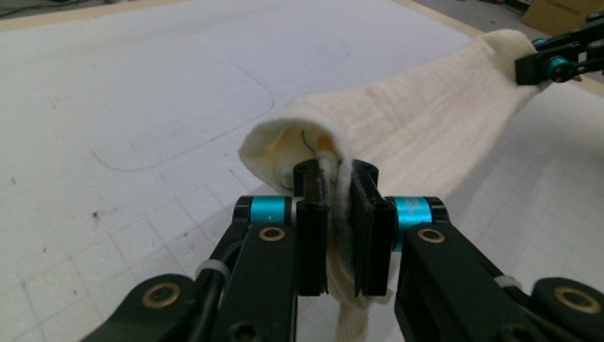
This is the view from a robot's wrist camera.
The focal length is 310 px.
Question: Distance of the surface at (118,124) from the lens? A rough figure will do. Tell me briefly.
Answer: About 0.23 meters from the camera.

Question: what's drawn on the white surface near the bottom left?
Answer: a faint grid of lines

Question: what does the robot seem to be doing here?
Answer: holding up a cloth with two grippers, maybe to fold or spread it

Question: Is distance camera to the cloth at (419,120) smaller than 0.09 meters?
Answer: no

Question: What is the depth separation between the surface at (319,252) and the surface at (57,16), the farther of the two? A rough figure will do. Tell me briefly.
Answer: The surface at (57,16) is farther by 0.24 meters.

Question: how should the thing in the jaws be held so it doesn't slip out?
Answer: pinch it firmly near the edge

